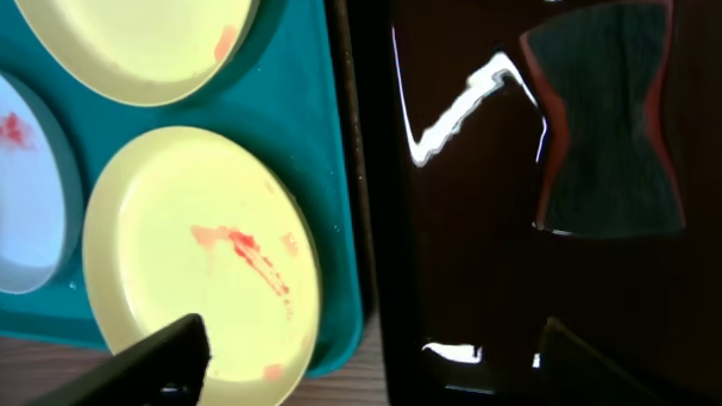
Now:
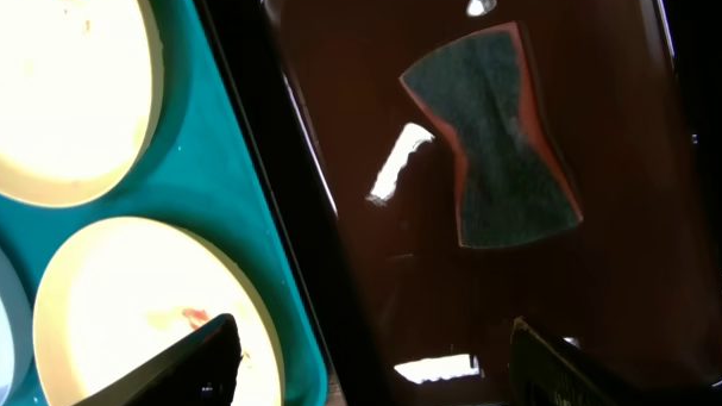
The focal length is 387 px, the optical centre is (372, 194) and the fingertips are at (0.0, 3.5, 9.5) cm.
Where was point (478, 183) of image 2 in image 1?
[580, 166]
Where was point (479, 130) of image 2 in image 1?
[600, 109]
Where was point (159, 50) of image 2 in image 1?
out of view
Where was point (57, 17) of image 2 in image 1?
out of view
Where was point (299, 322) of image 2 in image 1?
[346, 269]
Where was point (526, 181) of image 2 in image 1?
[634, 173]
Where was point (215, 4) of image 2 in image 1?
out of view
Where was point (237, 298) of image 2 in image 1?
[289, 230]
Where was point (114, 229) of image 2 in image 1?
[182, 137]
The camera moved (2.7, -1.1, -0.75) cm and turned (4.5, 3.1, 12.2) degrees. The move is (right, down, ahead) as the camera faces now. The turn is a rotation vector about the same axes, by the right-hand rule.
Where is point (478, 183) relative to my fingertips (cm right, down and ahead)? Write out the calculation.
Same point in image 1: (580, 166)
Lens distortion: small
Corrected for the turn = (580, 166) rotated by (-4.5, -3.1, -12.2) degrees = (546, 157)
Disparity in x = 546 - 478 = 68 px
Pixels from centre = 546 - 372 = 174 px
Depth = (focal length · move right - pixels from centre · move ahead) / disparity = (387 · 2.7 - 174 · (-0.75)) / 68 = (1044.9 - (-130.5)) / 68 = 1175.4 / 68 = 17.3 cm
Right of the camera = (x - centre x) · depth / focal length = (478 - 372) · 17.3 / 387 = 4.7 cm
Down from the camera = (y - centre y) · depth / focal length = (183 - 194) · 17.3 / 387 = -0.5 cm
From the fingertips = (right, down, depth) - fingertips = (4.7, -0.5, 17.3) - (0.0, 3.5, 9.5) = (4.7, -4.0, 7.8) cm
Would closing now pinch that exact spot? no
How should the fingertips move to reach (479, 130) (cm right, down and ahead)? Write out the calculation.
Same point in image 1: (600, 109)
Lens distortion: small
Corrected for the turn = (600, 109) rotated by (-4.5, -3.1, -12.2) degrees = (550, 100)
Disparity in x = 550 - 479 = 71 px
Pixels from centre = 550 - 372 = 178 px
Depth = (focal length · move right - pixels from centre · move ahead) / disparity = (387 · 2.7 - 178 · (-0.75)) / 71 = (1044.9 - (-133.5)) / 71 = 1178.4 / 71 = 16.6 cm
Right of the camera = (x - centre x) · depth / focal length = (479 - 372) · 16.6 / 387 = 4.6 cm
Down from the camera = (y - centre y) · depth / focal length = (130 - 194) · 16.6 / 387 = -2.7 cm
From the fingertips = (right, down, depth) - fingertips = (4.6, -2.7, 16.6) - (0.0, 3.5, 9.5) = (4.6, -6.2, 7.1) cm
Would closing now pinch that exact spot? no
